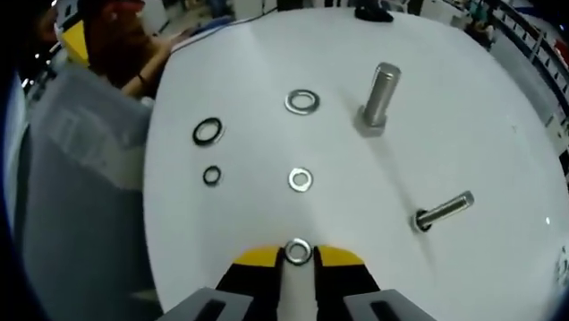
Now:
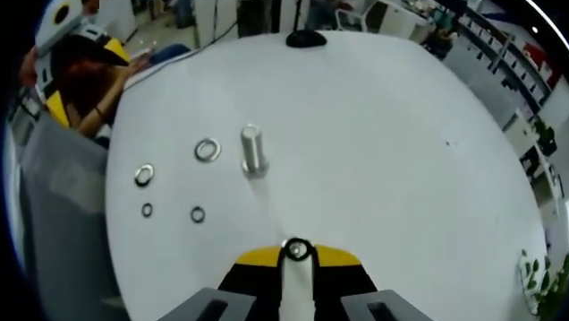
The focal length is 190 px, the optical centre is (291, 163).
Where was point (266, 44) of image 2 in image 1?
[333, 14]
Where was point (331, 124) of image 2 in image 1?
[425, 91]
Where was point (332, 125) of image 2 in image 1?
[427, 93]
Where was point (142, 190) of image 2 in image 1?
[204, 149]
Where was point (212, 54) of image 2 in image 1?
[276, 19]
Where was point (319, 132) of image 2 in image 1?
[418, 97]
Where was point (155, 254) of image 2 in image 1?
[222, 238]
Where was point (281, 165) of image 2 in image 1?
[393, 124]
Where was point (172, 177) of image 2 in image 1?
[252, 133]
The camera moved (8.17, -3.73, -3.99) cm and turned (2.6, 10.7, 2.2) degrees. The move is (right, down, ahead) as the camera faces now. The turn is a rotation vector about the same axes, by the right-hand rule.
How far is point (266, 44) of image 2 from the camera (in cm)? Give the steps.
In image 1: (333, 14)
Lens distortion: too large to triangulate
Depth by eye ~ 40.6 cm
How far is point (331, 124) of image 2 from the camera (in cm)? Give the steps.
In image 1: (425, 91)
Lens distortion: too large to triangulate
Depth by eye ~ 27.6 cm
